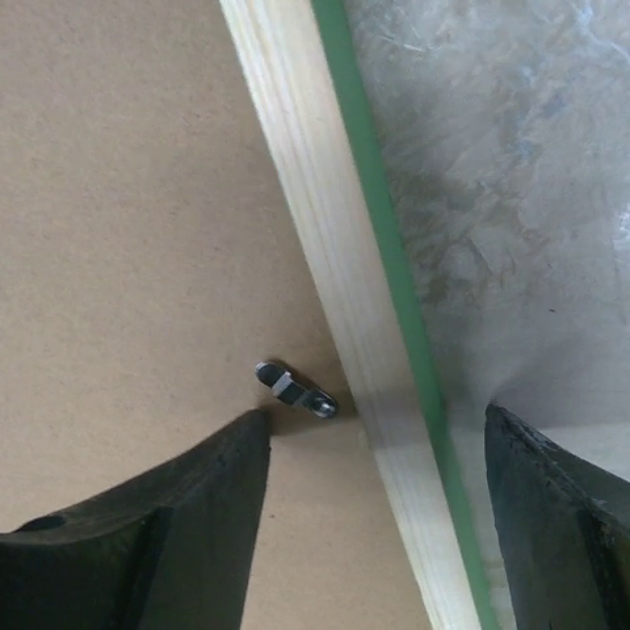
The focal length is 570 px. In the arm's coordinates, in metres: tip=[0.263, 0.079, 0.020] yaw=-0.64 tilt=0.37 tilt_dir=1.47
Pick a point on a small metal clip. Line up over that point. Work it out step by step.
Small metal clip: at (297, 394)
Going straight down, the gripper lands at: (369, 418)
Error right in the image: about -0.020 m
Error up in the image: about 0.002 m
Image right, in the arm's axes = (cos(yaw), sin(yaw)) = (cos(-0.64), sin(-0.64)) = (0.802, -0.597)
Image up, in the arm's axes = (-sin(yaw), cos(yaw)) = (0.597, 0.802)
Move = error right * image right + error up * image up = -0.020 * (0.802, -0.597) + 0.002 * (0.597, 0.802) = (-0.015, 0.014) m
New position = tip + move = (0.263, 0.079) + (-0.015, 0.014) = (0.248, 0.093) m
Length of the move = sqrt((-0.015)^2 + 0.014^2) = 0.021 m
Lined up before moving (within 0.02 m)? 0.021 >= 0.02, so no
